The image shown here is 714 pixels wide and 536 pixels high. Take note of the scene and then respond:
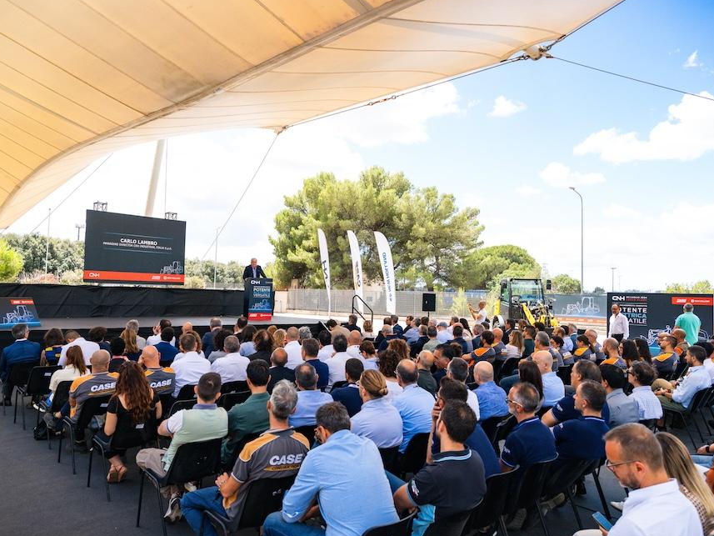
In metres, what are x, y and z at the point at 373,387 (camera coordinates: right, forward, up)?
(0.11, 3.15, -0.79)

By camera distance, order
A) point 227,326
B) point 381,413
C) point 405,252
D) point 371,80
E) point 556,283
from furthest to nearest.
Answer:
point 556,283 > point 405,252 > point 227,326 > point 371,80 > point 381,413

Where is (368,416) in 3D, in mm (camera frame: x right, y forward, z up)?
(75, 3106, -968)

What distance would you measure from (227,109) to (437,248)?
2406 cm

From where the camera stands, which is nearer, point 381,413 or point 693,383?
point 381,413

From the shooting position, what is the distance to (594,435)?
10.2 feet

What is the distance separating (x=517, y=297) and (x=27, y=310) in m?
14.1

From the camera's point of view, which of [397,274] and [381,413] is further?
[397,274]

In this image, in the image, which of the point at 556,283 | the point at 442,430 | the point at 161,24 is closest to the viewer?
the point at 442,430

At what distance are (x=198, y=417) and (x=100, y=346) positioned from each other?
10.9 ft

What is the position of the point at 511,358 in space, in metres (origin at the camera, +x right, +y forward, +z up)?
(2.16, 6.67, -1.26)

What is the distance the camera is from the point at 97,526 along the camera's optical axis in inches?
125

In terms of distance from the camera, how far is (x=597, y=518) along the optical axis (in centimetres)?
213

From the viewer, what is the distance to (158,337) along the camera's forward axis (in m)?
6.68

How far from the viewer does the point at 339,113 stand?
12266 millimetres

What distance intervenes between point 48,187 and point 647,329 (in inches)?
815

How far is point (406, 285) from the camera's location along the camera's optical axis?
32706 millimetres

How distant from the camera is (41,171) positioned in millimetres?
14086

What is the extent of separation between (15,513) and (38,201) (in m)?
21.6

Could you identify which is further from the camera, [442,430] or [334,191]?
[334,191]

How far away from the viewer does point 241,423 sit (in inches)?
134

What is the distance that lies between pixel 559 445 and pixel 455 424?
4.55 ft

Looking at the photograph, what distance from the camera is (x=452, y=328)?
29.0 feet
